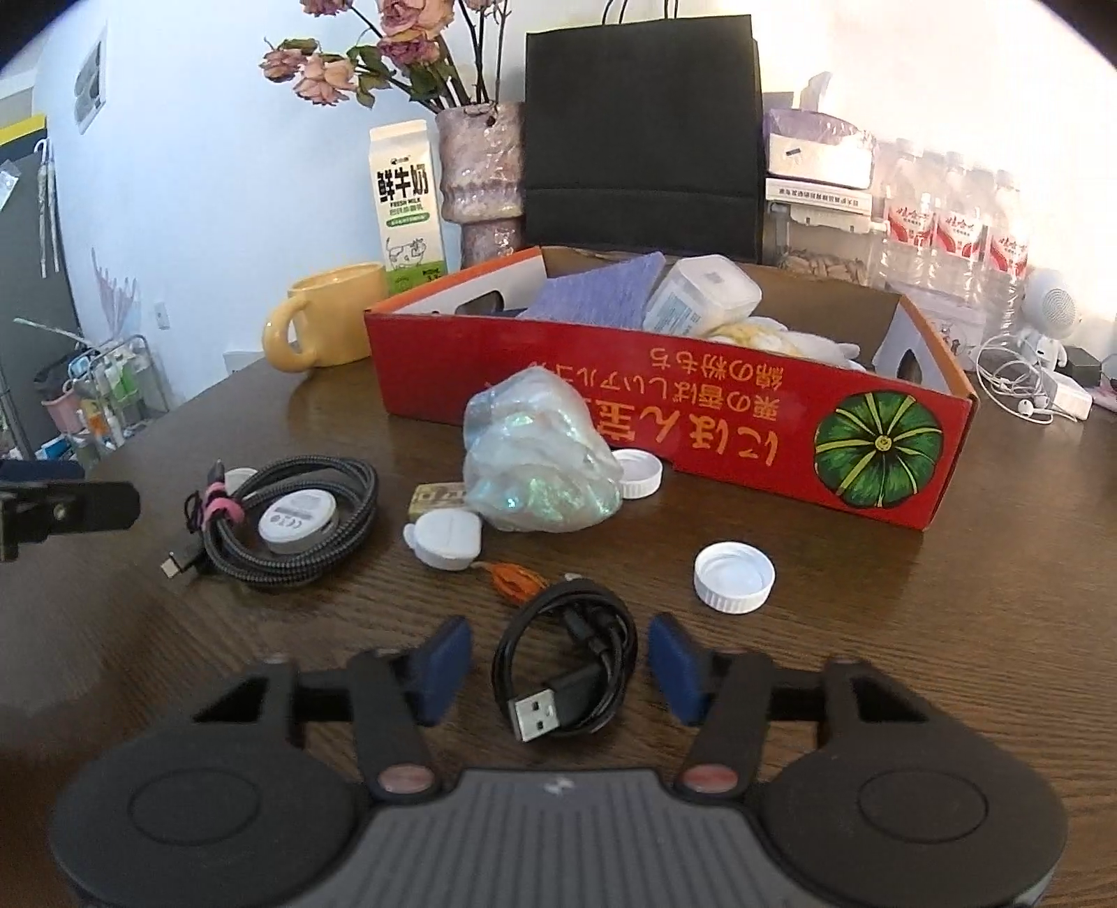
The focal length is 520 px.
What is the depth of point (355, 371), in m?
0.405
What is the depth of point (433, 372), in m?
0.287
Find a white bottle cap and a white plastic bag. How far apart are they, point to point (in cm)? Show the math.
White bottle cap: pixel (444, 537), depth ≈ 20.2 cm
White plastic bag: pixel (541, 468), depth ≈ 18.8 cm
Gap in the image plane ≈ 4.7 cm
Depth gap = 20.2 − 18.8 = 1.4 cm
Straight-line distance = √(gap in the image plane² + depth gap²) = √(4.7² + 1.4²) = 4.9 cm
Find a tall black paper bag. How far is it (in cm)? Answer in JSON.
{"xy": [641, 118], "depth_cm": 41.0}
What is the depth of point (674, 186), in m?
0.439
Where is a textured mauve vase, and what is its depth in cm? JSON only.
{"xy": [479, 137], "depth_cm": 47.4}
